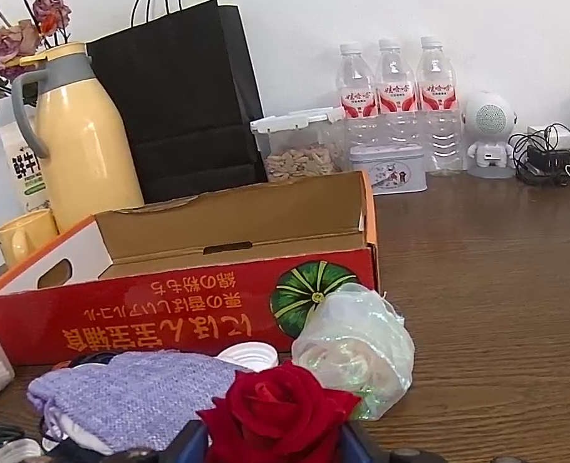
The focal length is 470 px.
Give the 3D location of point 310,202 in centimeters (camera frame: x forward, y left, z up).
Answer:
(50.8, -2.7, 3.2)

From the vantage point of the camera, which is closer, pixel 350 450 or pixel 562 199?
pixel 350 450

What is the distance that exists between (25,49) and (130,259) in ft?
1.334

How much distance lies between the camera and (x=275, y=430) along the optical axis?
0.126 m

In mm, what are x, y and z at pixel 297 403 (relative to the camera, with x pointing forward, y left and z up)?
(132, -4, -51)

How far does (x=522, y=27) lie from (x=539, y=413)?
68.0cm

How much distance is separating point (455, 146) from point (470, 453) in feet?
1.954

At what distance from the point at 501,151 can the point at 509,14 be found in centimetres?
24.0

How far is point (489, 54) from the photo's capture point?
684 millimetres

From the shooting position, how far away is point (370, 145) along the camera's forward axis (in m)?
0.707

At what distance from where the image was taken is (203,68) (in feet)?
2.202

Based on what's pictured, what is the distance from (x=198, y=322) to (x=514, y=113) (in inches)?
25.65

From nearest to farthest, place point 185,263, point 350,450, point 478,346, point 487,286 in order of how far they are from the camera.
1. point 350,450
2. point 478,346
3. point 487,286
4. point 185,263

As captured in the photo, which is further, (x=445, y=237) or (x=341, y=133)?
(x=341, y=133)

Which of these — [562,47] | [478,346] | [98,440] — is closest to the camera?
[98,440]

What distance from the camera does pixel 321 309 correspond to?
24.9 cm

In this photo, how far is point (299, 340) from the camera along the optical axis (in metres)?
0.238

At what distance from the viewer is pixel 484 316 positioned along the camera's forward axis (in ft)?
1.032

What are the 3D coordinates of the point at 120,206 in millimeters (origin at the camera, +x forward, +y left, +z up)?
(651, 237, 42)

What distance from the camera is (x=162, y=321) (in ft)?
1.029

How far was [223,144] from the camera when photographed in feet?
2.311

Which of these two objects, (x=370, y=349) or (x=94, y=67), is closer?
(x=370, y=349)

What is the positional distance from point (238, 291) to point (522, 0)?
699 mm
